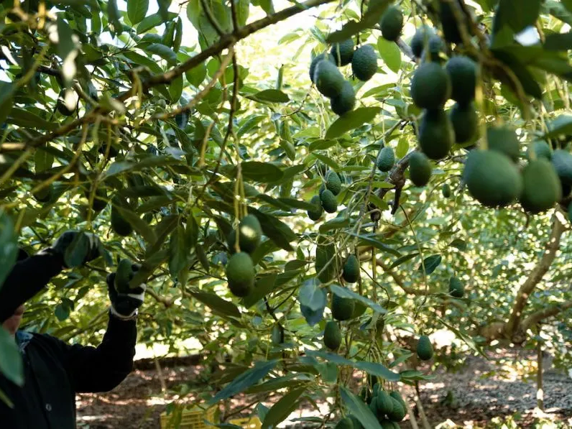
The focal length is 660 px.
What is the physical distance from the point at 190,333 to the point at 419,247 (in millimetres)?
2212

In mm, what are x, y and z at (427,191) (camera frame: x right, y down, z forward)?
(870, -141, 4098)

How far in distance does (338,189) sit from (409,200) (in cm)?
174

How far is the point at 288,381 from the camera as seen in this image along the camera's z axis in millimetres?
1314

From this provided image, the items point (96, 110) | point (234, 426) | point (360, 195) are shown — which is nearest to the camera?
point (96, 110)

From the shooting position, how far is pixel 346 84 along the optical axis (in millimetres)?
1138

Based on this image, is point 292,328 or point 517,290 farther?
point 517,290

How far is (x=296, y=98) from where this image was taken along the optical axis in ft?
8.92

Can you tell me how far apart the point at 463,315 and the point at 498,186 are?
4.44 m

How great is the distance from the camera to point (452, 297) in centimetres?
192

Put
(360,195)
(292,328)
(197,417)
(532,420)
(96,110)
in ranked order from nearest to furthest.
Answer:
1. (96,110)
2. (360,195)
3. (292,328)
4. (197,417)
5. (532,420)

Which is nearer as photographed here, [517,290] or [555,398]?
[517,290]

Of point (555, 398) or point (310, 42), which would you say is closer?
point (310, 42)

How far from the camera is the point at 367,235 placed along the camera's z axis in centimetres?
149

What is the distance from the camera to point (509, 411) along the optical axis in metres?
6.09

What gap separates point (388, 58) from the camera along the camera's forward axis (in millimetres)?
1486

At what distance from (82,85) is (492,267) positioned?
13.5 ft

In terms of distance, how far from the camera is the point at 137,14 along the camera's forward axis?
171cm

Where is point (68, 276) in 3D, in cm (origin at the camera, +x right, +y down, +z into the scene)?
(-77, 22, 231)

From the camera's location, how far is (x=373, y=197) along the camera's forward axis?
177 cm

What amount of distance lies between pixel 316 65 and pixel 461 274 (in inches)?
166

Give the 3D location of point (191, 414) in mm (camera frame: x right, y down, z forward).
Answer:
(-553, 1169, 3855)

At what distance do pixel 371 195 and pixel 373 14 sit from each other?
100cm
